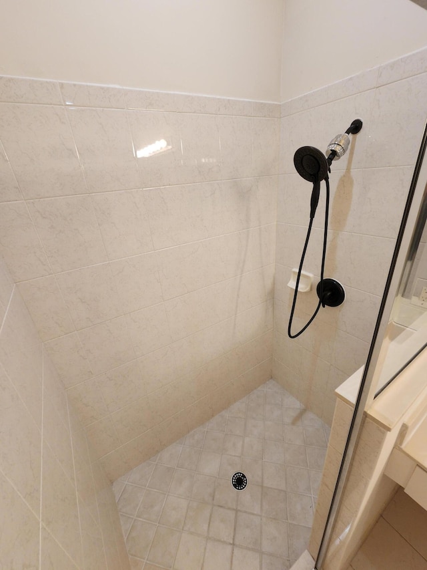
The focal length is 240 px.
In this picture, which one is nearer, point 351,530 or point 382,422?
point 382,422

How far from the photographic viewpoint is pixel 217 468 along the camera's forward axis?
1423 mm

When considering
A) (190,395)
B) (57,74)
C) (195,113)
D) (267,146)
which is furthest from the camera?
(190,395)

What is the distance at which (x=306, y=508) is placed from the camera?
123cm

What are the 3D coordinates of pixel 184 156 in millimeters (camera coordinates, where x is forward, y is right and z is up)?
(1035, -125, 556)

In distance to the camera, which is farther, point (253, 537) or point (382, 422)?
point (253, 537)

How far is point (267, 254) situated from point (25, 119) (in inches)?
48.2

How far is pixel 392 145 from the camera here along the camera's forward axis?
0.88 meters

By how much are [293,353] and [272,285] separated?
506 mm

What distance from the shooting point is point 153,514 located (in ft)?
4.12

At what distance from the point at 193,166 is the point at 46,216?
24.3 inches

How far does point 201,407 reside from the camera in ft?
5.31

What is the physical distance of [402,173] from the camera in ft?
2.90

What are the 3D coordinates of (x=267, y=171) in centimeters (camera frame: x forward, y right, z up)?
(128, 29, 61)

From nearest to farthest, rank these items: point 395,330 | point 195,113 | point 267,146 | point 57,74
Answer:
1. point 395,330
2. point 57,74
3. point 195,113
4. point 267,146

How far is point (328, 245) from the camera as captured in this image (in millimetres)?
1192

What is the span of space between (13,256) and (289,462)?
173cm

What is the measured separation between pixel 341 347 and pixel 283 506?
34.5 inches

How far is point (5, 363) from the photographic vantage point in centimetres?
57

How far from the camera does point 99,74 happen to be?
81 centimetres

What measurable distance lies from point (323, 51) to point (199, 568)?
2280mm

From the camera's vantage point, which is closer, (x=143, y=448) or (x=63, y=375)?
(x=63, y=375)

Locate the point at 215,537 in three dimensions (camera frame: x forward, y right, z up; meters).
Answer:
(1.16, 0.01, -1.22)
